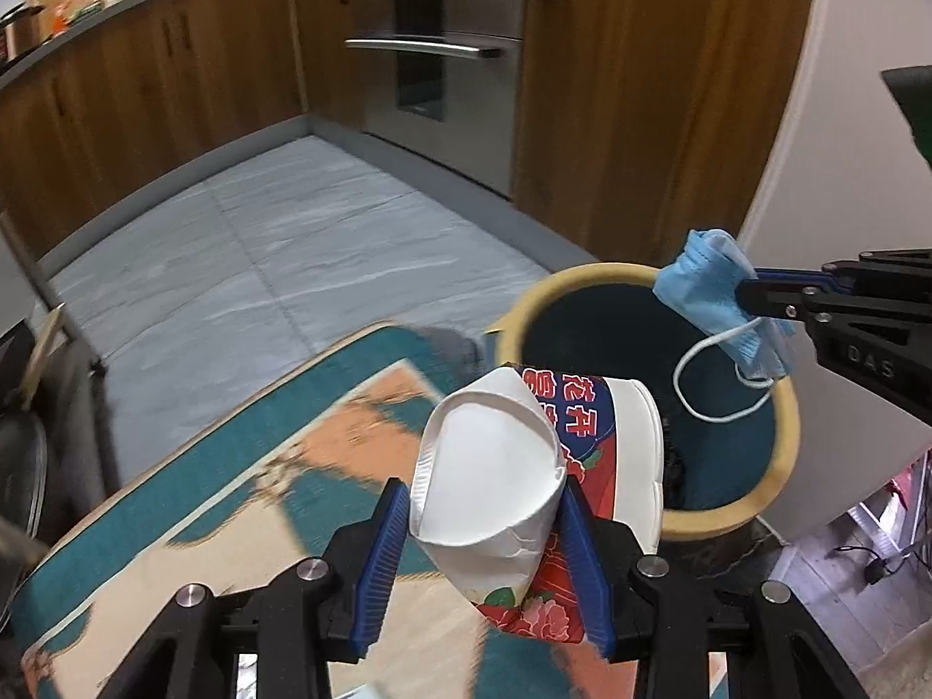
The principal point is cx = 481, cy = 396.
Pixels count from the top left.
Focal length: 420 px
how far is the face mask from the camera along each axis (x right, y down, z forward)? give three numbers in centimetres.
(10.7, -5.0, 18.3)
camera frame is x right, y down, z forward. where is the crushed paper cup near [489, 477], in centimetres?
(0.3, 2.4, 11.1)
